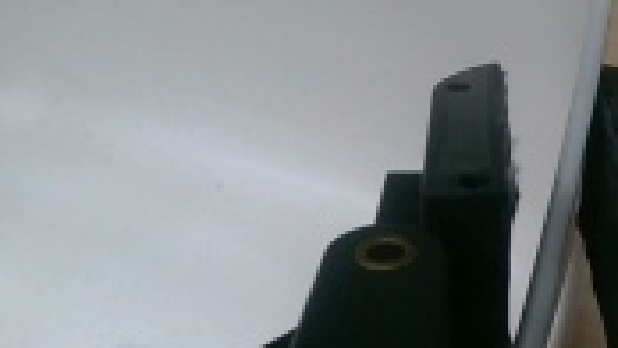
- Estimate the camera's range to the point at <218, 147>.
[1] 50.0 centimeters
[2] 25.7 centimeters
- 2
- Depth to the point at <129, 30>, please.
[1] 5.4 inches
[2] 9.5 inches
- 2
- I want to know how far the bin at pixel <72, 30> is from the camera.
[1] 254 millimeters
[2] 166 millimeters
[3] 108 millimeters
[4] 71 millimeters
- 1
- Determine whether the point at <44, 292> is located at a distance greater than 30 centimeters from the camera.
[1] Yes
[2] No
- 2
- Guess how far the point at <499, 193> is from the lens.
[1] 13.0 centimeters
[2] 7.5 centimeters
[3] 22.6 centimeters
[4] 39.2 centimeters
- 2
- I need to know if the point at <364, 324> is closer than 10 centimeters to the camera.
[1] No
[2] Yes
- 2
